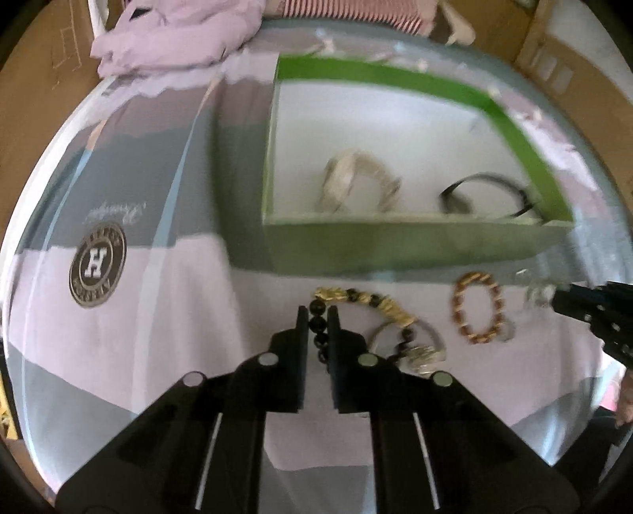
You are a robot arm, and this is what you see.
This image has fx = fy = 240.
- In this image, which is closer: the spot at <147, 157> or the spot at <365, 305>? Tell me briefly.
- The spot at <365, 305> sits closer.
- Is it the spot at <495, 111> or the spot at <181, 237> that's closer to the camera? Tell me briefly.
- The spot at <181, 237> sits closer.
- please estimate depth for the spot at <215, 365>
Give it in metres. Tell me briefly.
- Depth: 0.133 m.
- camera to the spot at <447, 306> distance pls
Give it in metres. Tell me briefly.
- 0.161 m.
